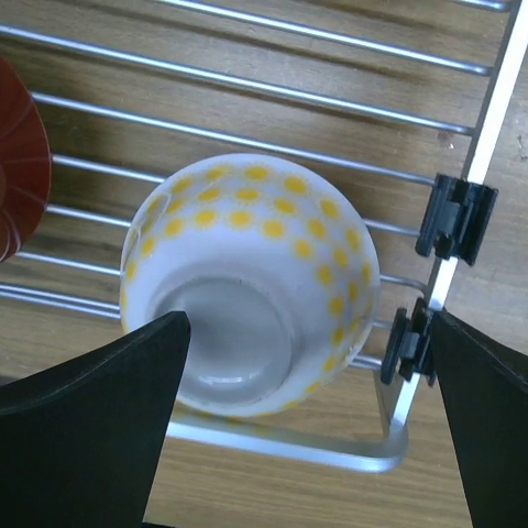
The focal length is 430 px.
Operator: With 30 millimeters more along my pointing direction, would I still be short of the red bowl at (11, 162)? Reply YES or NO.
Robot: YES.
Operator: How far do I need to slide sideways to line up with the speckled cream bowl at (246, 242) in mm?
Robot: 21 millimeters left.
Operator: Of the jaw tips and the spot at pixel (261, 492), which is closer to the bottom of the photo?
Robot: The spot at pixel (261, 492).
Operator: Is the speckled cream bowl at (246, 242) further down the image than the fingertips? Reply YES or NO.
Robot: NO.
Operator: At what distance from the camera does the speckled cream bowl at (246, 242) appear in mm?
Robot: 148 millimeters.
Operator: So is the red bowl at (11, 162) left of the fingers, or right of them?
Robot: Left.
